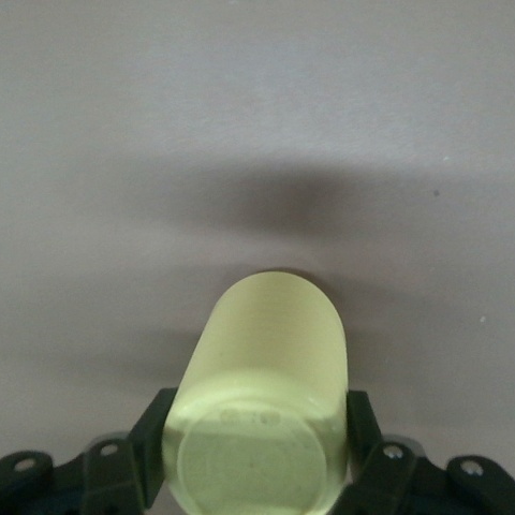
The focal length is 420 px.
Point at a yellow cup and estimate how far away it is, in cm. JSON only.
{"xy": [253, 437], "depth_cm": 11.3}
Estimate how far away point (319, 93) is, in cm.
19.2
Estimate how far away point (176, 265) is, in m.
0.212
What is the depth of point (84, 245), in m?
0.211
